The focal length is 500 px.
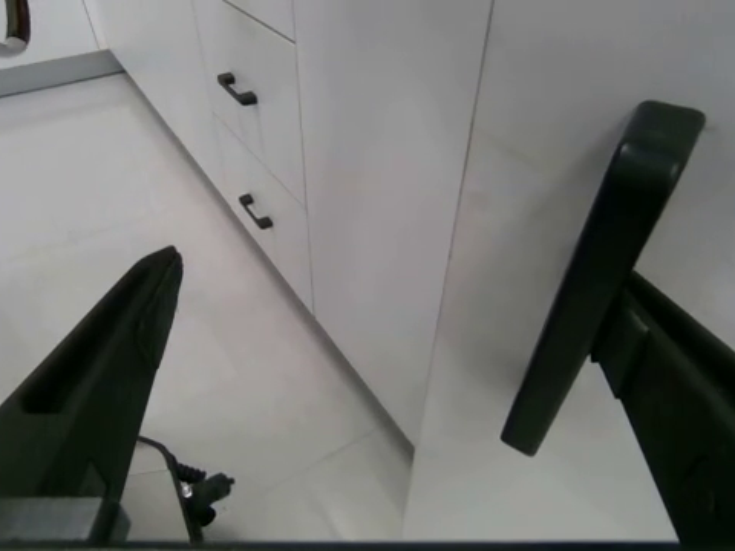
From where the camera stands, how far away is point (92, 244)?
3.557ft

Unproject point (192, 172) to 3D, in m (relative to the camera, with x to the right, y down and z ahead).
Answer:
(-0.461, -0.269, 1.283)

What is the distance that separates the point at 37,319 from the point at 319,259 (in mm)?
626

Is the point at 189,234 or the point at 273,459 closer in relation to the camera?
the point at 273,459

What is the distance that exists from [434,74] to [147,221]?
0.963m

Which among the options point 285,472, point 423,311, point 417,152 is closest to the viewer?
point 417,152

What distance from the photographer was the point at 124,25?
1.311 metres

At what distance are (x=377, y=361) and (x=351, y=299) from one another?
0.287 feet

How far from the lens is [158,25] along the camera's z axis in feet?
3.347

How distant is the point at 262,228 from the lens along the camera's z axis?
2.746ft

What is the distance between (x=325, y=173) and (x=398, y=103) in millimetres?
191

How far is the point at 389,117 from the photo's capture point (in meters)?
0.425

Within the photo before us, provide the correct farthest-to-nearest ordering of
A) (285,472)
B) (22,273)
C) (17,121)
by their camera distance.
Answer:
(17,121), (22,273), (285,472)

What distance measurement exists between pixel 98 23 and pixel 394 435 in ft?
5.312

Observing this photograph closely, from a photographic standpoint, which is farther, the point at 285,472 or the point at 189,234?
the point at 189,234

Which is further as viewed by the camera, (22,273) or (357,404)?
(22,273)

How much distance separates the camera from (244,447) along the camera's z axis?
2.484 feet

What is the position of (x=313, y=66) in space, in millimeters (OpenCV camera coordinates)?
(-57, -216, 514)

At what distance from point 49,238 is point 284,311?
60.5 cm

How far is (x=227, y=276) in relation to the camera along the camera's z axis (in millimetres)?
1016

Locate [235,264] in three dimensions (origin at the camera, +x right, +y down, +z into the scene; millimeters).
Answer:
(-282, -23, 1041)

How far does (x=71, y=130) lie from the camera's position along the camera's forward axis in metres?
1.441

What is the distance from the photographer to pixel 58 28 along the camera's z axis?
153.2 centimetres
